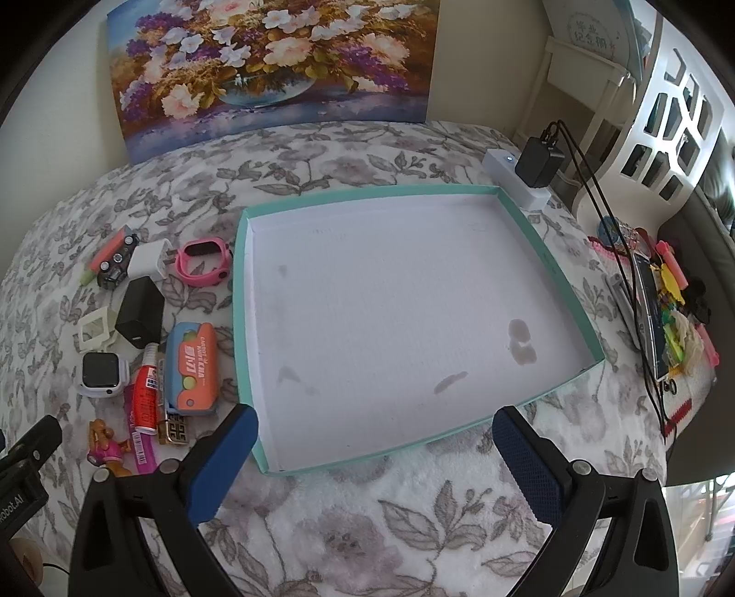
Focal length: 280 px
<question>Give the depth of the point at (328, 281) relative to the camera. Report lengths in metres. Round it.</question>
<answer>0.23 metres</answer>
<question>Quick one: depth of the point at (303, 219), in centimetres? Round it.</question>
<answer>26 centimetres</answer>
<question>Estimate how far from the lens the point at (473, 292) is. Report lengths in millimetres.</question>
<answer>240 millimetres</answer>
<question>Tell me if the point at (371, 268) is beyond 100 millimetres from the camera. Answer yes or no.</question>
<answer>Yes</answer>
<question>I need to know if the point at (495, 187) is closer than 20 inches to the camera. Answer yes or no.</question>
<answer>Yes</answer>
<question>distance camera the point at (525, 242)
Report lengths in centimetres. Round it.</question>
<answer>27 centimetres</answer>
